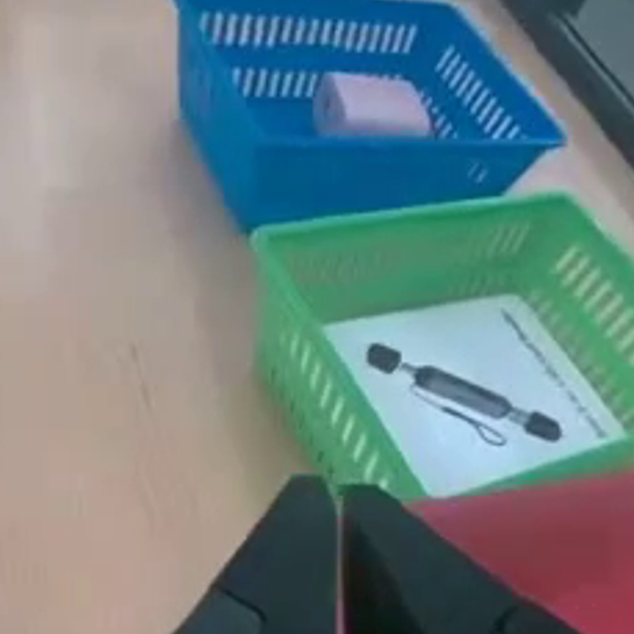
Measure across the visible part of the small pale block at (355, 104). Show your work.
Physical size ≈ 5.0 cm
Edges: (316, 103), (421, 106)
Apparent size = √((421 − 316)² + (106 − 103)²) = 105 px
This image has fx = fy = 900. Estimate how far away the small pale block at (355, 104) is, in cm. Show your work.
Depth = focal length × physical size ÷ apparent size = 900 × 5.0 ÷ 105 = 42.9 cm
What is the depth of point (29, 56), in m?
0.418
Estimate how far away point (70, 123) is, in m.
0.396
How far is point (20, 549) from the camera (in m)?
0.260
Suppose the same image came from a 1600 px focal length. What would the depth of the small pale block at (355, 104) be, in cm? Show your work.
Depth = focal length × physical size ÷ apparent size = 1600 × 5.0 ÷ 105 = 76.2 cm
